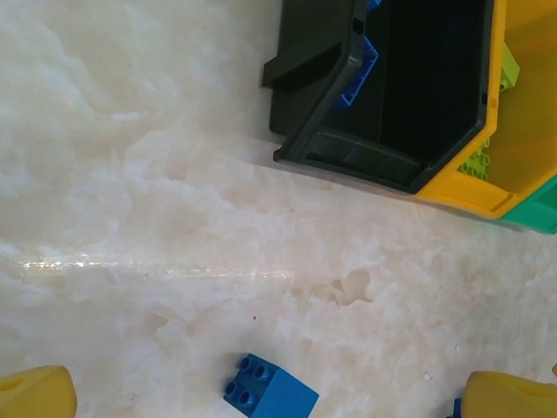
**If I'm the end effector, what's the offset to the black bin at x=393, y=91 from my fingertips in centimeters? A rough figure will do. Answer in JSON. Positive means right and up and forward.**
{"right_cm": 9, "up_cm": 5, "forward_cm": 25}

